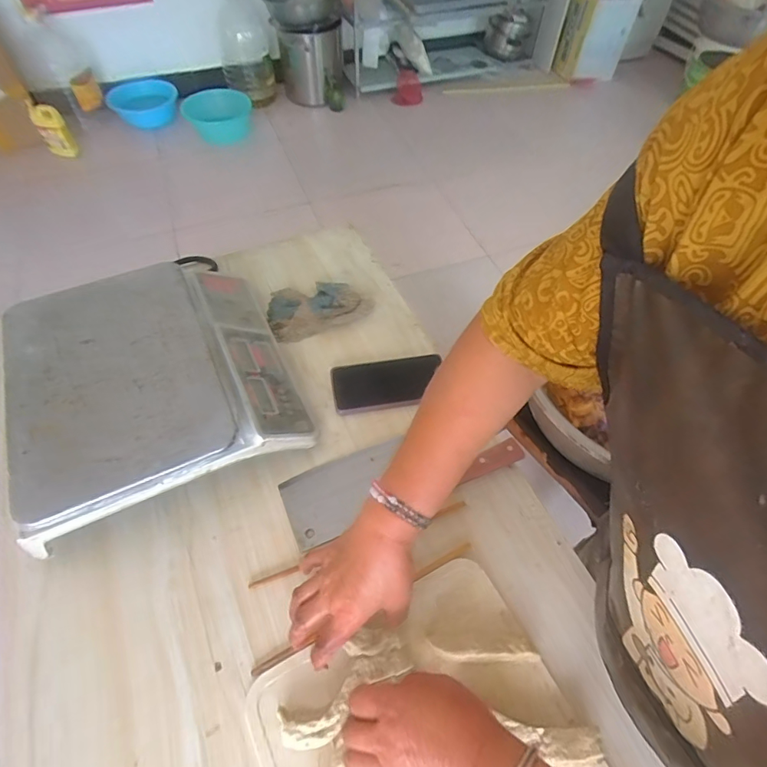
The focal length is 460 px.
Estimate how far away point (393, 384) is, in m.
0.642
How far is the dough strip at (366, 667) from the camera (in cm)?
43.3
